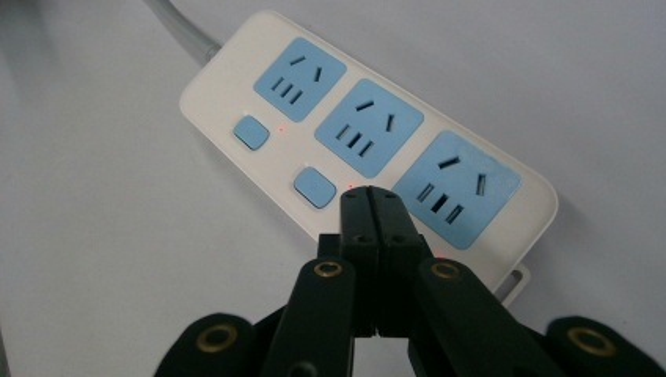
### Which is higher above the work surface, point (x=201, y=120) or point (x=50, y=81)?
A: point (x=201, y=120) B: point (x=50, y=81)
A

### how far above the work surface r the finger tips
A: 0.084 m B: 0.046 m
B

